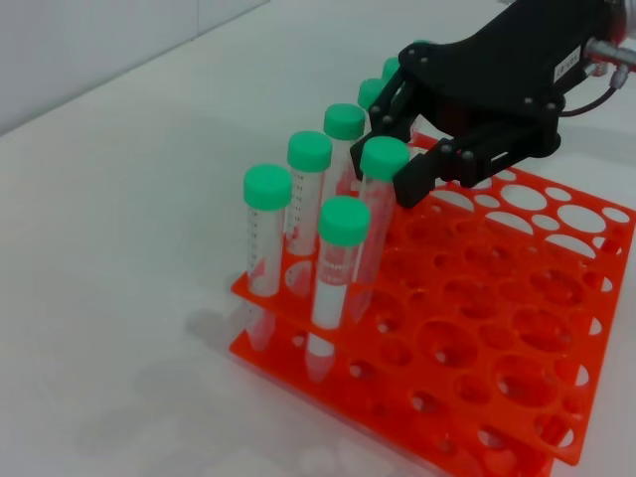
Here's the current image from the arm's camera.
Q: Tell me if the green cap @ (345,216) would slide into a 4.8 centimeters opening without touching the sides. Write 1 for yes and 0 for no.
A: 1
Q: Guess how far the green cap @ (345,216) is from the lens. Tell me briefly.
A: Somewhere near 24 centimeters.
